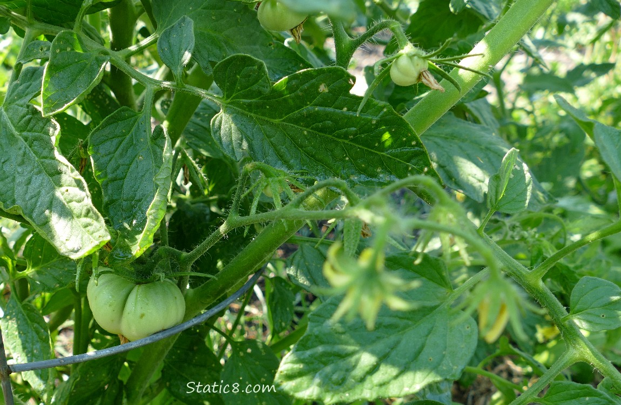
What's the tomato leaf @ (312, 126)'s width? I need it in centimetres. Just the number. 6.3
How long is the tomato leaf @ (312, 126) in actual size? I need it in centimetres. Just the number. 13.2
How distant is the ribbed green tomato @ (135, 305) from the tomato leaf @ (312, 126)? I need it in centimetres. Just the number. 14.7
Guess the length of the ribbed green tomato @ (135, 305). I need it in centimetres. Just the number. 5.7
